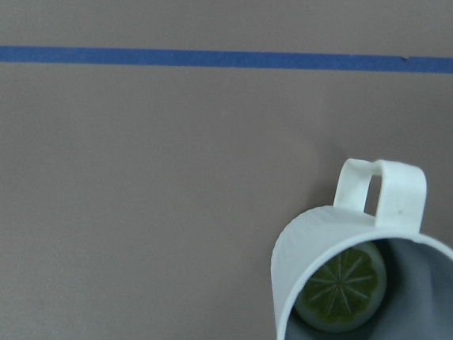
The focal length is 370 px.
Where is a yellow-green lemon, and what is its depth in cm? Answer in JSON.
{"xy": [342, 285], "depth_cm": 21.7}
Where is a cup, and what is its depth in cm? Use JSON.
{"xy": [397, 196], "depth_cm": 14.6}
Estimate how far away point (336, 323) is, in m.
0.22
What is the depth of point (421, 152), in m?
0.23
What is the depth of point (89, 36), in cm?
22.7
